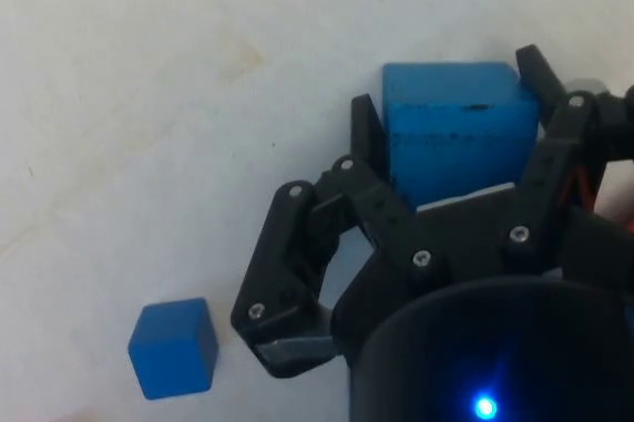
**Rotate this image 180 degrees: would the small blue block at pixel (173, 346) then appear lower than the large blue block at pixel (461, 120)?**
No.

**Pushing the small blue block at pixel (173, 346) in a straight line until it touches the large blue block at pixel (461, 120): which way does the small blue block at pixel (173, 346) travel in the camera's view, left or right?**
Right.

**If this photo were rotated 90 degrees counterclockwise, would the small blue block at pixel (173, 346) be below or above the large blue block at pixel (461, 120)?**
Below.

